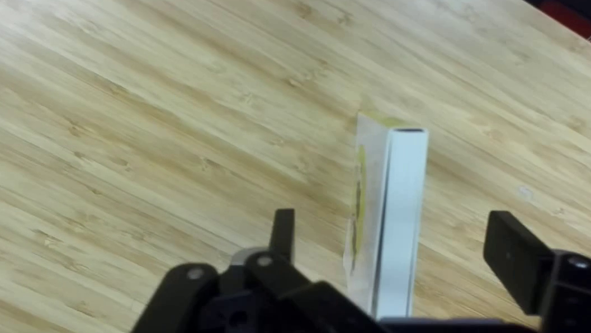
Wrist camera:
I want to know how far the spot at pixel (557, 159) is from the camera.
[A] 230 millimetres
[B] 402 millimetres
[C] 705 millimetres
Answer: A
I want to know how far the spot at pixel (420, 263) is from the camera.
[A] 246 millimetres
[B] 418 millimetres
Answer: A
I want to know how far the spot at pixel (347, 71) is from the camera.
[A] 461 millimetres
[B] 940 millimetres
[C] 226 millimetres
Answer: C
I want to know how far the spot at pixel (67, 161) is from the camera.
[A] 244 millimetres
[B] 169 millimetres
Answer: A
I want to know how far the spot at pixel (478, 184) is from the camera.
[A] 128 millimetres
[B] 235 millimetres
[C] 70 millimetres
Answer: B
